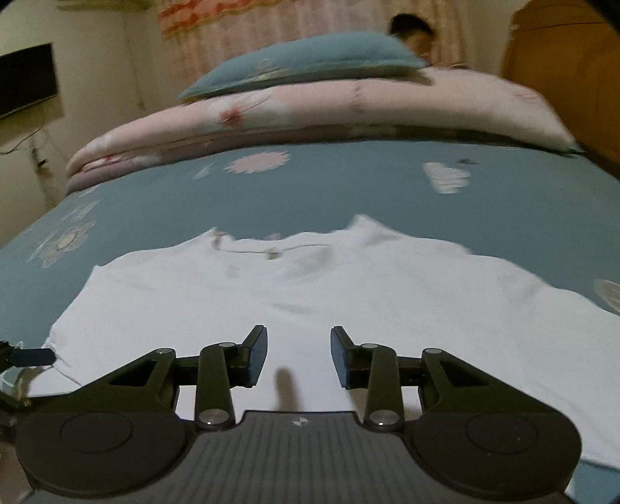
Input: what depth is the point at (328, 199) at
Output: 38.5 cm
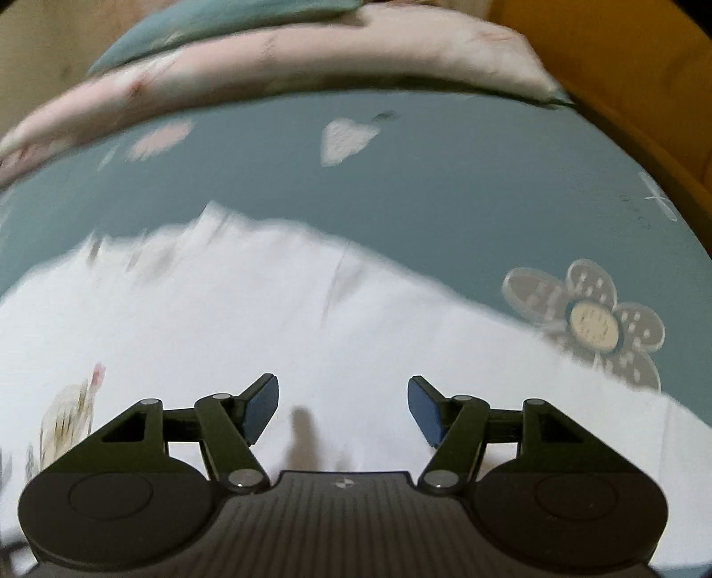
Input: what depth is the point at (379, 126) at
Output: 42.2 cm
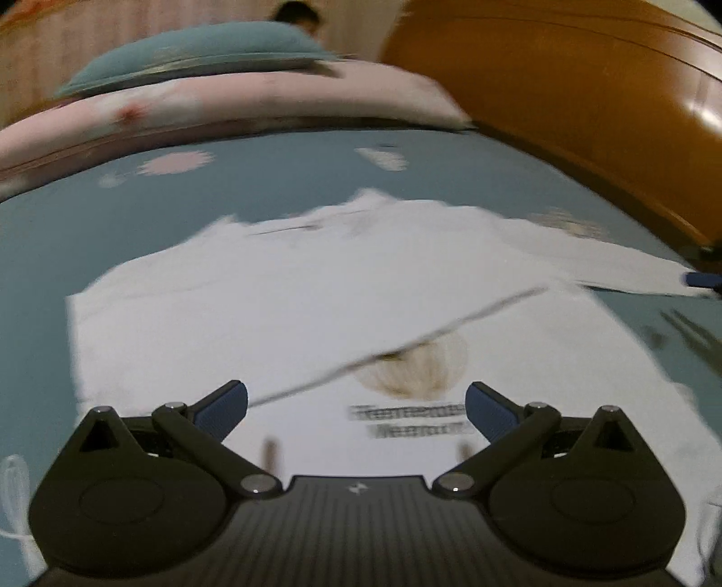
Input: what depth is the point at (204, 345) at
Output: 21.7 cm
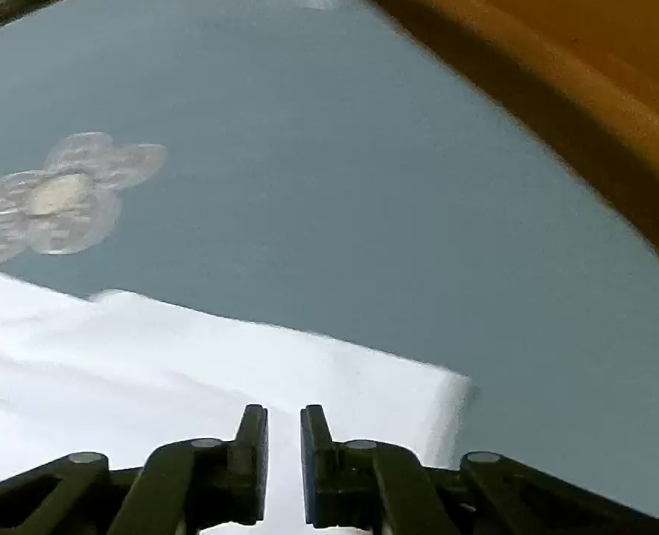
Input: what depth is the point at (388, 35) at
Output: 41.8 cm
